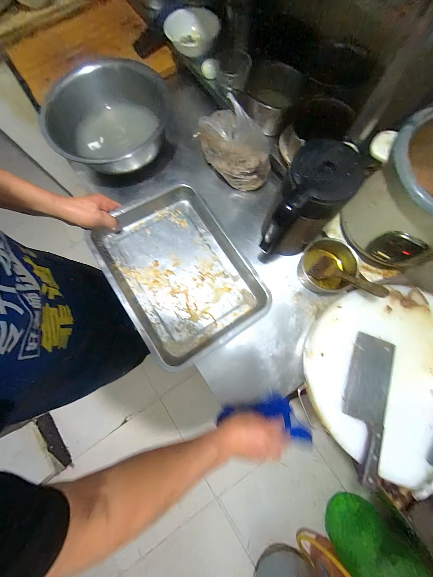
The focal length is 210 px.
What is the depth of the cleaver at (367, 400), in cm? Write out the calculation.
Edge pixels: (381, 339), (360, 483)
True span ~ 31.5 cm
Span in pixels = sqrt((381 - 360)**2 + (483 - 339)**2) = 146 px
Depth = focal length * true span / span in pixels = 210 * 31.5 / 146 = 45.3 cm
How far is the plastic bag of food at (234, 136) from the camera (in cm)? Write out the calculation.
Edge pixels: (203, 116), (262, 186)
True span ~ 25.6 cm
Span in pixels = sqrt((262 - 203)**2 + (186 - 116)**2) = 92 px
Depth = focal length * true span / span in pixels = 210 * 25.6 / 92 = 58.4 cm
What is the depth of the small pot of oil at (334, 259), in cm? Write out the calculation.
Edge pixels: (296, 271), (358, 271)
True span ~ 16.6 cm
Span in pixels = 358 - 296 = 62 px
Depth = focal length * true span / span in pixels = 210 * 16.6 / 62 = 56.2 cm
